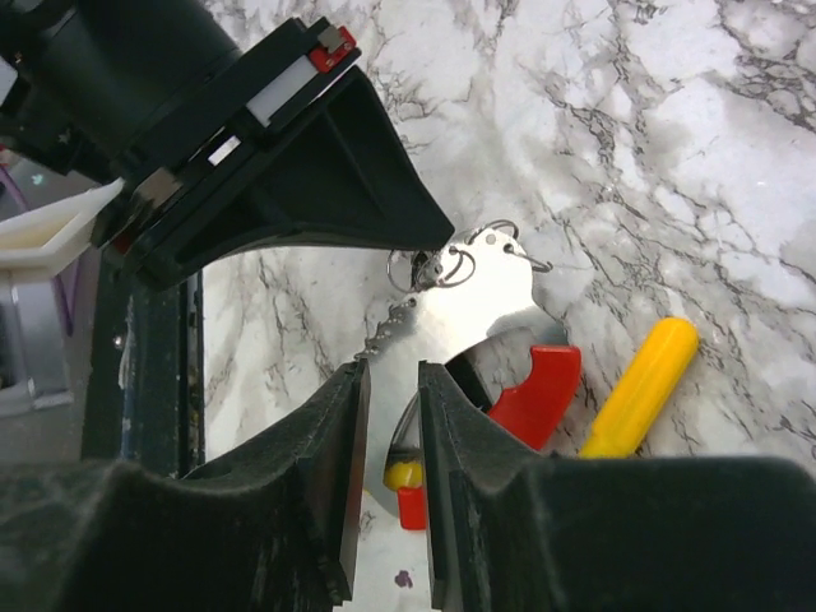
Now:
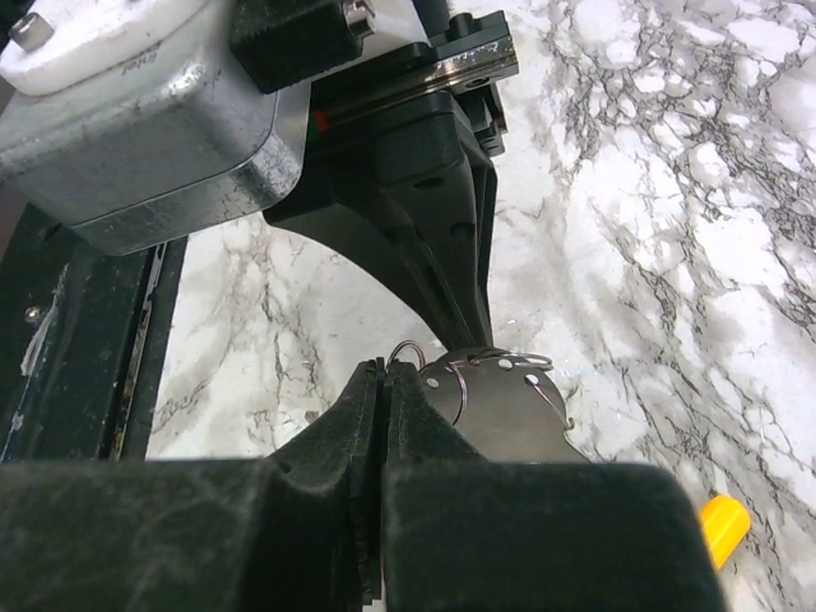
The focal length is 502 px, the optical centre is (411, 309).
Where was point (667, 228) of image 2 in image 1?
[597, 53]
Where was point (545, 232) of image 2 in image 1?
[475, 112]
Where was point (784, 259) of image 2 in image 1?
[735, 28]
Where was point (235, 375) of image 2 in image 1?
[251, 342]
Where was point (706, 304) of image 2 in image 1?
[647, 118]
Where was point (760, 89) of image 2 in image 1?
out of view
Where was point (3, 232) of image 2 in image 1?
[91, 287]
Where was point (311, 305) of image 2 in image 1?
[294, 263]
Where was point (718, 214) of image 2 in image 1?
[653, 11]
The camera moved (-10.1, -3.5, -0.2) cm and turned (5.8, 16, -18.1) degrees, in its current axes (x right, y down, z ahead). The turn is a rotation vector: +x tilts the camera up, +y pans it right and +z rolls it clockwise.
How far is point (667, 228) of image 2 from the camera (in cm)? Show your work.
Match in image 1: (597, 53)
Lens distortion: small
Without the rotation = (597, 53) rotated by (-5.8, -16, 18.1) degrees = (501, 171)
Shift in x = 501 − 667 = -166 px
Pixels from centre = 501 − 411 = 90 px
Depth = (focal length × move right − pixels from centre × move ahead) ÷ shift = (502 × (-10.1) − 90 × (-0.2)) ÷ (-166) = (-5070.2 − (-18)) ÷ (-166) = -5052.2 ÷ (-166) = 30.4 cm
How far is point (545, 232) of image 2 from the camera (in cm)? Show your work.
Match in image 1: (475, 112)
Lens distortion: small
Without the rotation = (475, 112) rotated by (-5.8, -16, 18.1) degrees = (384, 177)
Shift in x = 384 − 545 = -161 px
Pixels from centre = 384 − 411 = -27 px
Depth = (focal length × move right − pixels from centre × move ahead) ÷ shift = (502 × (-10.1) − (-27) × (-0.2)) ÷ (-161) = (-5070.2 − 5.4) ÷ (-161) = -5075.6 ÷ (-161) = 31.5 cm
